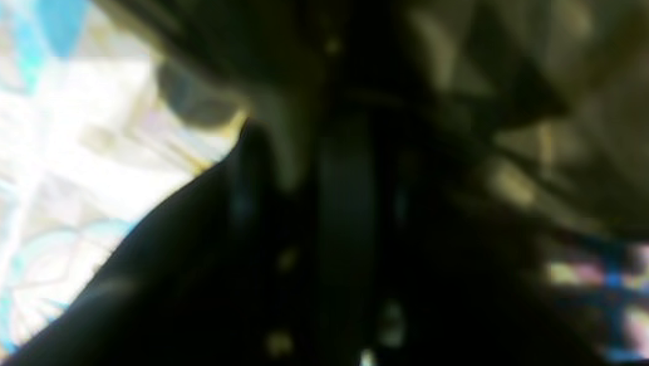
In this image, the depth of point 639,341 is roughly 6 in.
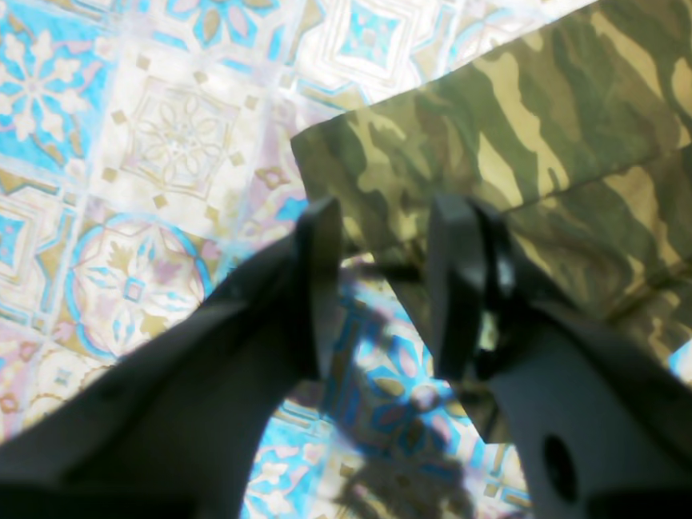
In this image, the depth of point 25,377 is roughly 11 in.
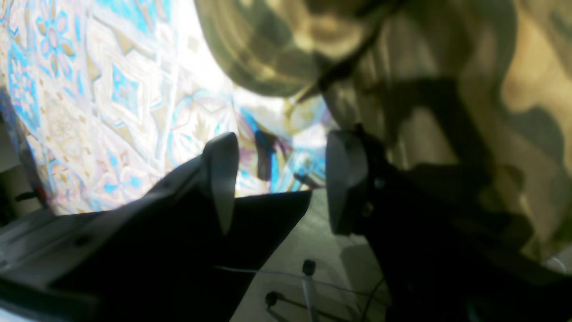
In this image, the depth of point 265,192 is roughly 6 in.
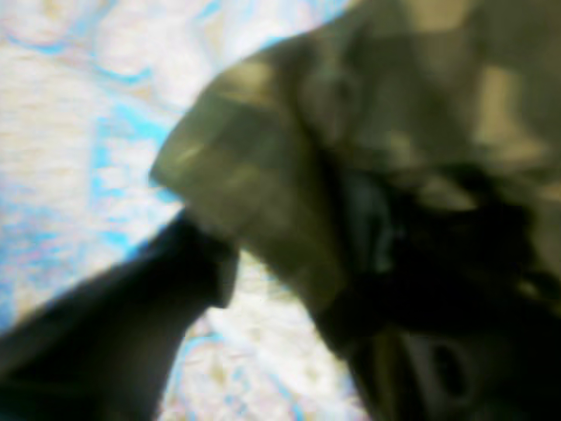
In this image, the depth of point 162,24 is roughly 6 in.
